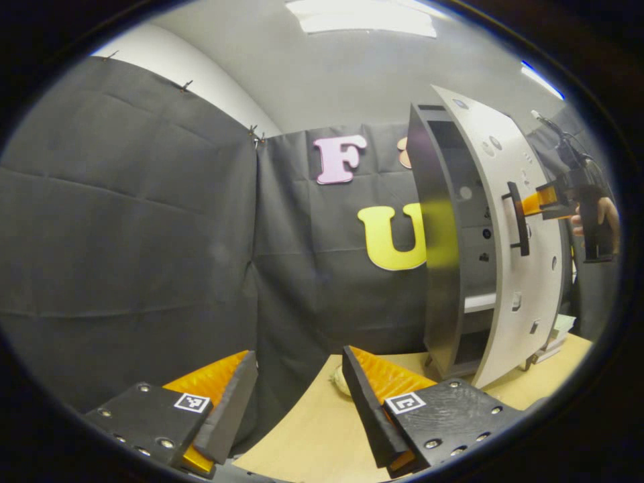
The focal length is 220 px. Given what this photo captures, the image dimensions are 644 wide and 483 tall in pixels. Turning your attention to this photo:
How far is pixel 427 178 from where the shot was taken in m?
0.620

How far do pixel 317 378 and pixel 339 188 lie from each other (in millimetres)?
976

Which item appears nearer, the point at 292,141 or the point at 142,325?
the point at 142,325

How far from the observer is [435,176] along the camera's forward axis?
0.538 metres

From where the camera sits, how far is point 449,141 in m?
0.671

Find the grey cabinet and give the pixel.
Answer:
(441, 235)

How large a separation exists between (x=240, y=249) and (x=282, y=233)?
0.715ft

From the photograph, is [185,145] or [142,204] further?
[185,145]

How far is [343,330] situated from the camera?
91.1 centimetres

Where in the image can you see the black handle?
[518,218]

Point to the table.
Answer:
(306,437)

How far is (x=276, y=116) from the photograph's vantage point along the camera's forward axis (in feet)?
7.376

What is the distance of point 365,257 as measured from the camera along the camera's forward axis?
3.060 ft

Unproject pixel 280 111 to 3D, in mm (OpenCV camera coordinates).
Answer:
(-468, -1827, 2160)

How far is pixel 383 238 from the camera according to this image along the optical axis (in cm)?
92.9

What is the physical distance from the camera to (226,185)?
2.998ft

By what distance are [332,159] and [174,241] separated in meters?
0.886

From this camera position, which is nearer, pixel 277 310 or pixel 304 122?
pixel 277 310

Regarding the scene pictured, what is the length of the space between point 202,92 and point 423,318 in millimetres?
2170

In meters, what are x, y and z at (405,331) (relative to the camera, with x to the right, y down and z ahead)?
(0.392, 0.458, 0.850)
